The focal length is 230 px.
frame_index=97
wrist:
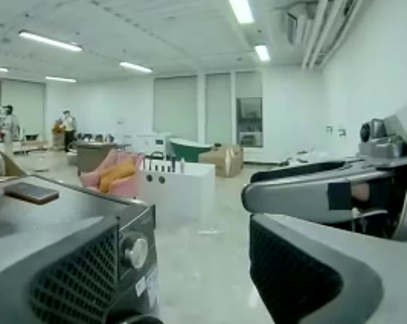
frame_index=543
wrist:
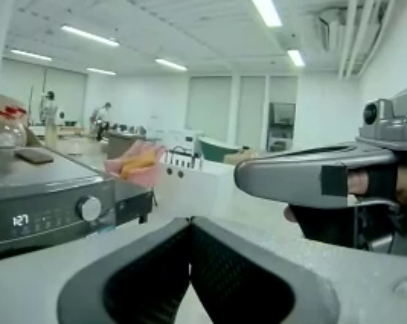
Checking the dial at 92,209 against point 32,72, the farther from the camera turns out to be point 32,72.
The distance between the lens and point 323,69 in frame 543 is 4.68 meters.
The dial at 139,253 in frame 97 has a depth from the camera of 0.48 meters.
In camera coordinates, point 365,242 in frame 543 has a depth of 0.14 meters.
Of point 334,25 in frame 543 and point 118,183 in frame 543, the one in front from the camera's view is point 118,183 in frame 543.
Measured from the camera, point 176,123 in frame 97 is 5.39 meters away.
